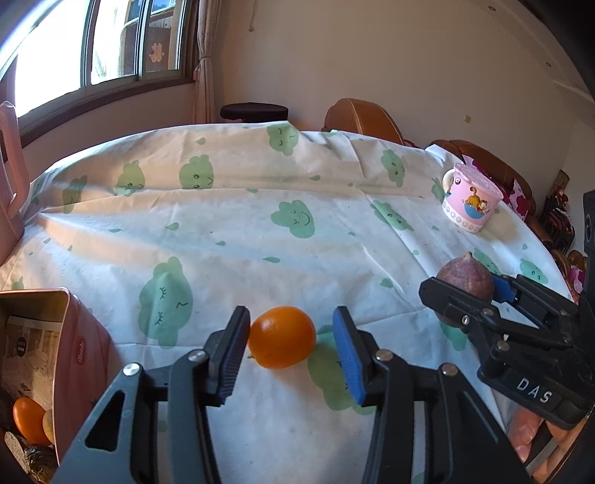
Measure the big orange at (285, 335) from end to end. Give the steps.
Physical size ≈ 3.6 cm
Opposite edges: (250, 352), (312, 322)
Size in pixels = √((312 - 250)² + (352 - 322)²) = 69 px
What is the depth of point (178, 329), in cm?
13.0
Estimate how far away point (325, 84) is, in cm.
176.1
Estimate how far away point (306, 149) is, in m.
0.278
